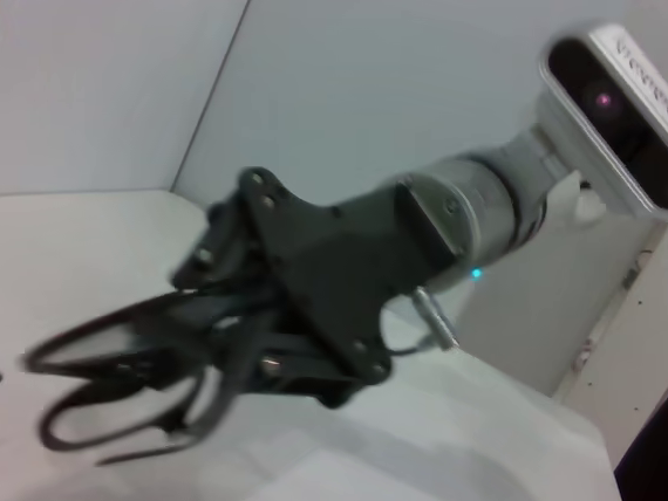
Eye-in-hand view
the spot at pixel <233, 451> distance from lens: 41.3 cm
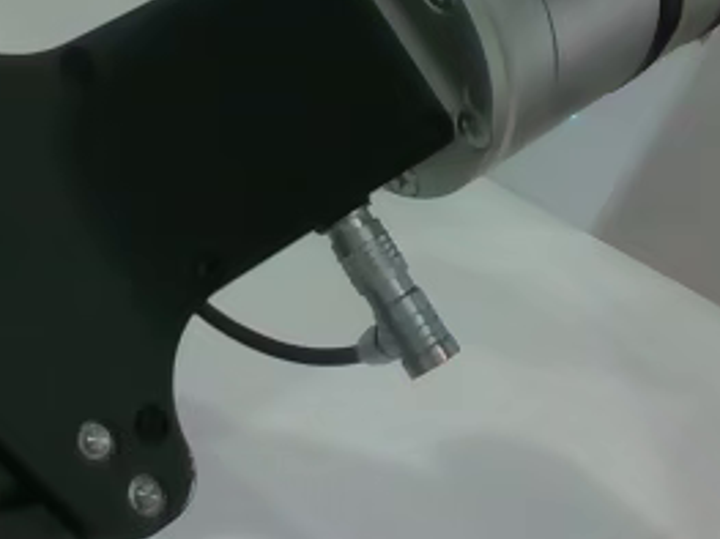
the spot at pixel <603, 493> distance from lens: 56.1 cm
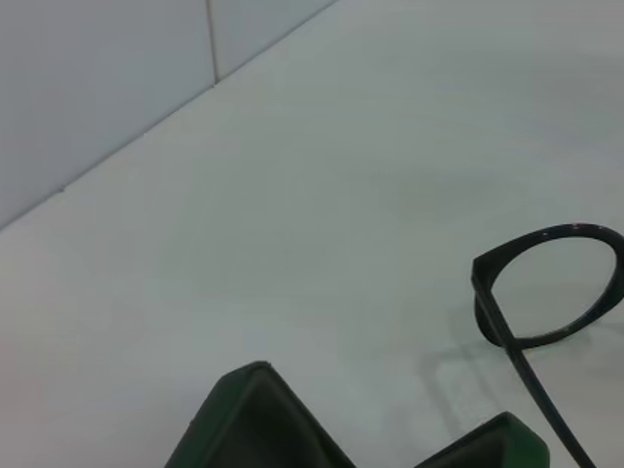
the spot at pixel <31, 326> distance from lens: 38.1 cm
